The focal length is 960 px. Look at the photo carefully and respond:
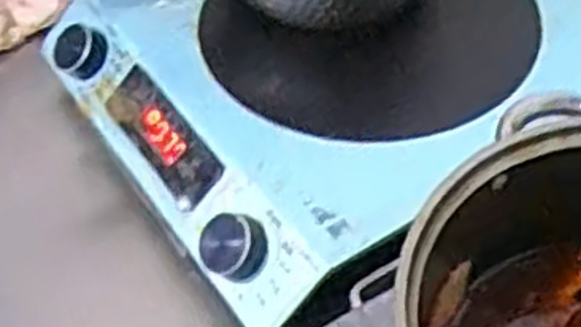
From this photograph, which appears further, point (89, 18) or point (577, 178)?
point (89, 18)

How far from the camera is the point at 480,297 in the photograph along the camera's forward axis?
20.70 inches

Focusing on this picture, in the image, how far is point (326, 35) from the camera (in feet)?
2.27

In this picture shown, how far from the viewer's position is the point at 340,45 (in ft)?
2.29

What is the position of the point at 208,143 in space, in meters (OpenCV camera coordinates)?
(-0.055, -0.013, 0.640)

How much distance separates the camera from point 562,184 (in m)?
0.51

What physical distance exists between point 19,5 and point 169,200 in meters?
0.28

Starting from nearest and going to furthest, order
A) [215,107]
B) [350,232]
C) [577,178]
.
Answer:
[577,178]
[350,232]
[215,107]

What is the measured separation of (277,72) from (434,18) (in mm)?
126

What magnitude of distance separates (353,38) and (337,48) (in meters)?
0.01

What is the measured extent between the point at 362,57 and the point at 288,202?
0.506ft

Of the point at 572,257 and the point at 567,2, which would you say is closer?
the point at 572,257

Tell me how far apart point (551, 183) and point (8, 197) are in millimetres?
583

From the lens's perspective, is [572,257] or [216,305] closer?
[572,257]

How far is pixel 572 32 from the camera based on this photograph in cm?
67.9

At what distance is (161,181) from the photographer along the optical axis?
25.75 inches

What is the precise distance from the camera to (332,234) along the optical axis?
58.8 cm

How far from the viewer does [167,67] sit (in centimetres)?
69.3

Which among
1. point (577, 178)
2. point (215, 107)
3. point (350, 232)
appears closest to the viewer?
point (577, 178)

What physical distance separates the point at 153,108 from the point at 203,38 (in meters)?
0.07

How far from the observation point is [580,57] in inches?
26.08

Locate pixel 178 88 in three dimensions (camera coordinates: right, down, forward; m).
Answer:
(-0.080, -0.054, 0.680)

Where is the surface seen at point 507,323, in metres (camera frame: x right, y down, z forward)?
(0.115, 0.084, 0.519)
